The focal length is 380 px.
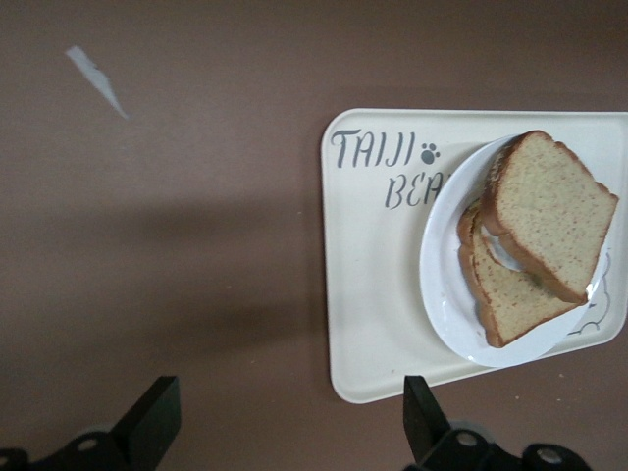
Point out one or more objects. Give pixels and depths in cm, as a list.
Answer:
- cream bear tray [373,293]: 35.2 cm
- narrower bread slice [505,299]: 36.4 cm
- white plate [444,256]: 36.6 cm

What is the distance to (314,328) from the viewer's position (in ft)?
1.11

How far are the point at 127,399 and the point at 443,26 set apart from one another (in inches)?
16.30

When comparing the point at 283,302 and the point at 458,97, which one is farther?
the point at 458,97

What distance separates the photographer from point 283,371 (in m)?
0.34

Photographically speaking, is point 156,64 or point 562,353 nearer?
point 156,64

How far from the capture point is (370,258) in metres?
0.35

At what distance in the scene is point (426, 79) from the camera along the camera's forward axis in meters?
0.34

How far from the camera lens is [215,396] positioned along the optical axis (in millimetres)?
320

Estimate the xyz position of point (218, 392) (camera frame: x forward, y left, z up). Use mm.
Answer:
(320, 84, -130)

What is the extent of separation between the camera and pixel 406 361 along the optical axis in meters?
0.37

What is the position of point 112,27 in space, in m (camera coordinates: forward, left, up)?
(0.260, 0.142, 0.147)

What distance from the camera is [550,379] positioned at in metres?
0.44

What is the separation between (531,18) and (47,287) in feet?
1.57

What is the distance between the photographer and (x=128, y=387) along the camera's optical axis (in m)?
0.30

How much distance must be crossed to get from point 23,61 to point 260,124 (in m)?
0.16

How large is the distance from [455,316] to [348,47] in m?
0.26

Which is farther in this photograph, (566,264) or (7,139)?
(566,264)
